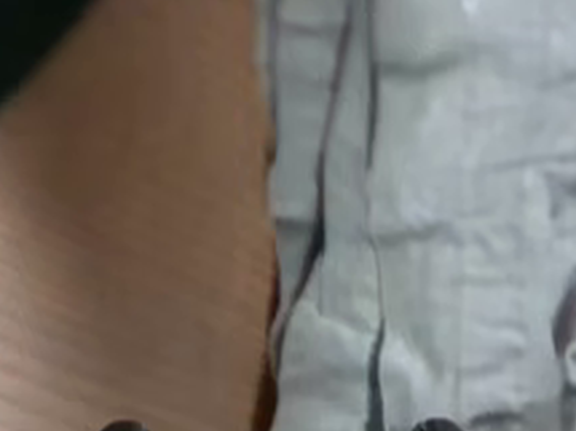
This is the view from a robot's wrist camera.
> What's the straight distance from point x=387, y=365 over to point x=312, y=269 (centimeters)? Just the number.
3.5
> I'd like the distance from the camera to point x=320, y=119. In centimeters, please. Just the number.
24.6
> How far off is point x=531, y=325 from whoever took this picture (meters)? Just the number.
0.264
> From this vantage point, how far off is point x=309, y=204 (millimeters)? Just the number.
249
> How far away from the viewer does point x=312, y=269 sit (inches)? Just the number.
9.9
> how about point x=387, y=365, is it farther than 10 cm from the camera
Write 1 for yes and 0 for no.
1
